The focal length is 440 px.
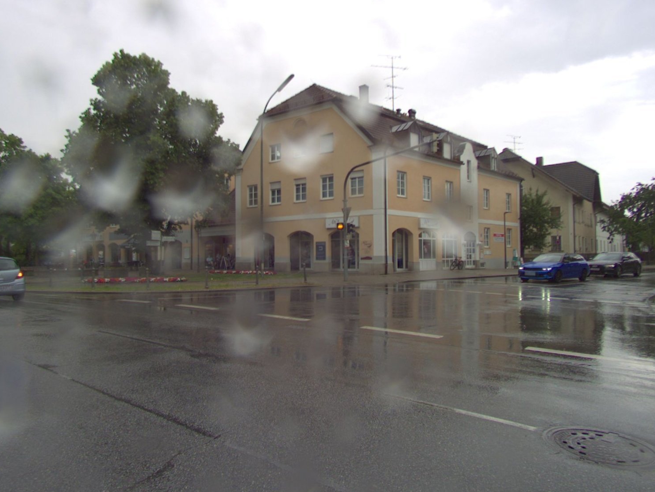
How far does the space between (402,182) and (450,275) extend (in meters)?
6.75

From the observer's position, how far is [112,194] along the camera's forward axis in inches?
913

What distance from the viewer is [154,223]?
26.0 m

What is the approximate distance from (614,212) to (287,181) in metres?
48.8

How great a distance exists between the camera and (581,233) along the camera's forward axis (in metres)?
57.7

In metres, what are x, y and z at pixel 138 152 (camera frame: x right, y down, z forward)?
(-10.82, -5.19, 24.39)

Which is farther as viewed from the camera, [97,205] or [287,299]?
[287,299]

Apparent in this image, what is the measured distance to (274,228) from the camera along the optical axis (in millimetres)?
32320

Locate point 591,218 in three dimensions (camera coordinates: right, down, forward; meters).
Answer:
(36.04, -3.67, 64.31)

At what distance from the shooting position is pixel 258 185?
33.3 meters

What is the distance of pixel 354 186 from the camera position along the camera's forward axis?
29328 mm

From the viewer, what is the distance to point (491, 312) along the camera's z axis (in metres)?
38.2

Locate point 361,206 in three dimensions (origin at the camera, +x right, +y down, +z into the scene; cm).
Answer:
(217, -247, 2859)

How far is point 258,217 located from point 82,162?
1299 centimetres

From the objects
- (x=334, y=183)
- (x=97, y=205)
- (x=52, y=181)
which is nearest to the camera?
(x=97, y=205)

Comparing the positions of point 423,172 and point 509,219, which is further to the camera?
point 509,219

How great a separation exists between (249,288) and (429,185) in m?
17.3

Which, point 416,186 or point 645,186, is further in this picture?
point 645,186

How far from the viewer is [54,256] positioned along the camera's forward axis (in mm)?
56182

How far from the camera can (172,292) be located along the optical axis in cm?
1851

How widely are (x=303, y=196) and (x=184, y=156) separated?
31.2 ft

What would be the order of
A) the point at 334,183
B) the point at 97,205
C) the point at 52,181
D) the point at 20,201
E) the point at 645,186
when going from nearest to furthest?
the point at 97,205 → the point at 334,183 → the point at 20,201 → the point at 52,181 → the point at 645,186

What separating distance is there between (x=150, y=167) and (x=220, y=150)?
4013mm
